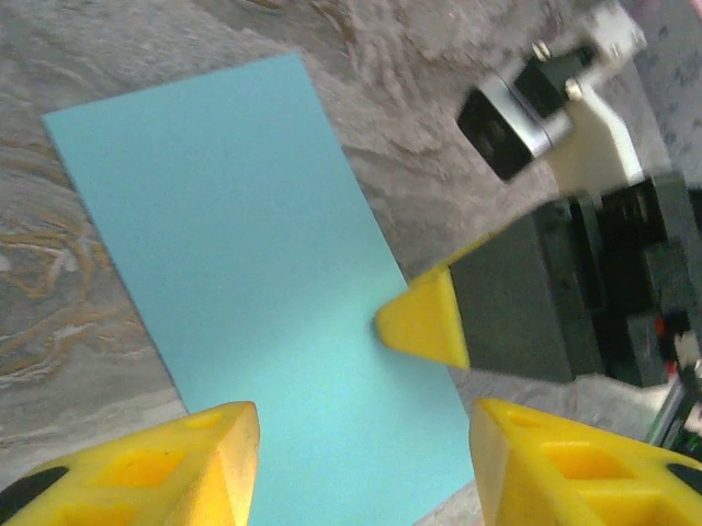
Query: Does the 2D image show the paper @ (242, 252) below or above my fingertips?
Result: above
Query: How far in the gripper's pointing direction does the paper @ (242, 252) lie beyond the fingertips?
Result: 0.09 meters
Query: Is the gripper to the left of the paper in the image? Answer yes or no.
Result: no
